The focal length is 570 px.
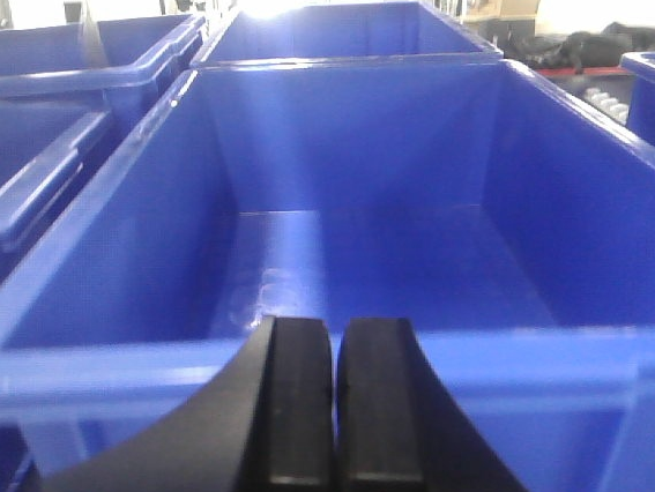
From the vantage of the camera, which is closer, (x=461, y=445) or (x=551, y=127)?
(x=461, y=445)

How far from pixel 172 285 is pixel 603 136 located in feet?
1.09

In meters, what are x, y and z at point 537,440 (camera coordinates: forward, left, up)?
(0.225, -0.081, -0.075)

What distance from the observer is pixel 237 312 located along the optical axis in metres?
0.50

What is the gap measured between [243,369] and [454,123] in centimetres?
56.7

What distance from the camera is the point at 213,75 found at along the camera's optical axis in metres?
0.59

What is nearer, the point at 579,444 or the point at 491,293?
the point at 579,444

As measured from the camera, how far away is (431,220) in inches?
25.00

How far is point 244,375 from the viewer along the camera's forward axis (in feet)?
0.30

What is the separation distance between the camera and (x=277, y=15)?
38.58 inches

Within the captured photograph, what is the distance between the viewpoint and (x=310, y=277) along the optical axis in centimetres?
54.3

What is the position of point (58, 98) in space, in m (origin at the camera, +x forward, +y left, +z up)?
(0.499, 0.238, 0.130)

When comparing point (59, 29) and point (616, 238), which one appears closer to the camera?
point (616, 238)

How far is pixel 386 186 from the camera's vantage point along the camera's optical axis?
653 mm

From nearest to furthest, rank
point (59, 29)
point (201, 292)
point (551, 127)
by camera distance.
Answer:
point (551, 127) → point (201, 292) → point (59, 29)

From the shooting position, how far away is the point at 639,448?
22.9 centimetres

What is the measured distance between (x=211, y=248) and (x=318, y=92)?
0.20 meters

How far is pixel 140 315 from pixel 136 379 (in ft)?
0.59

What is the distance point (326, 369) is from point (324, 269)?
45.2 centimetres

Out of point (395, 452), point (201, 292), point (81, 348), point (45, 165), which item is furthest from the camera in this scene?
point (201, 292)

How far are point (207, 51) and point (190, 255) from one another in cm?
29.6

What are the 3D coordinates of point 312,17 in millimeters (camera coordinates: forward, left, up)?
(985, 26, 400)

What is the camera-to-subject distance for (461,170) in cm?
64.3
